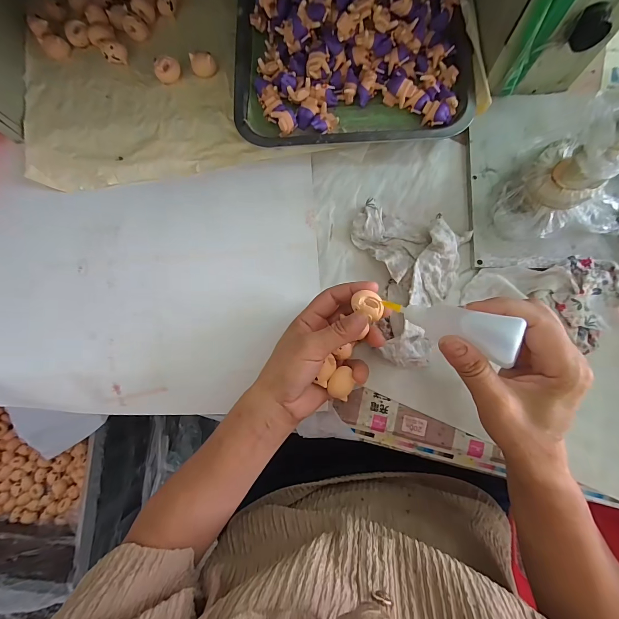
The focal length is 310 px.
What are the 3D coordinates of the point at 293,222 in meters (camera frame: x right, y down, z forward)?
(-0.019, -0.099, 0.358)

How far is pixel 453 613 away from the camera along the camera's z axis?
0.208 metres

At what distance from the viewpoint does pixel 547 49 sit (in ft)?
1.006

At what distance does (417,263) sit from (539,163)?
0.461 feet

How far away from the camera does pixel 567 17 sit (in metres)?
0.277

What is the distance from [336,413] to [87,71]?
50.8 centimetres

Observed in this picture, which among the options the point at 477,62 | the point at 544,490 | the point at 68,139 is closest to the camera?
the point at 544,490

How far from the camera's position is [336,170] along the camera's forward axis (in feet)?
1.196

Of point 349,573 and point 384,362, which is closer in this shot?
point 349,573

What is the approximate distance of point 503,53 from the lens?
309 millimetres

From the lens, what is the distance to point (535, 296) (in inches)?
12.43

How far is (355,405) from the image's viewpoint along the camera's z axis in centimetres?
32.4

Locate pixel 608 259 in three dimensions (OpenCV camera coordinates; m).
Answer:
(0.299, -0.049, 0.311)

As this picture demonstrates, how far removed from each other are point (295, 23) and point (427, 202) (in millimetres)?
236

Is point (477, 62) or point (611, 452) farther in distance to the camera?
point (477, 62)

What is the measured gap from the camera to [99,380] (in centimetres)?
34.3

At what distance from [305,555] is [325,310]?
0.646 ft

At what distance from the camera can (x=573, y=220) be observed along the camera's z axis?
308 mm

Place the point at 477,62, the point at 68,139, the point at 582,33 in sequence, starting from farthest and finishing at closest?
the point at 68,139, the point at 477,62, the point at 582,33

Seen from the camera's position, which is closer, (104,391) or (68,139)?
(104,391)

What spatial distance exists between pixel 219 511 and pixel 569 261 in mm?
421

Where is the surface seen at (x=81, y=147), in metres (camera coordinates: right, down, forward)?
(-0.275, -0.195, 0.375)

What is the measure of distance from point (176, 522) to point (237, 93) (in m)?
0.442
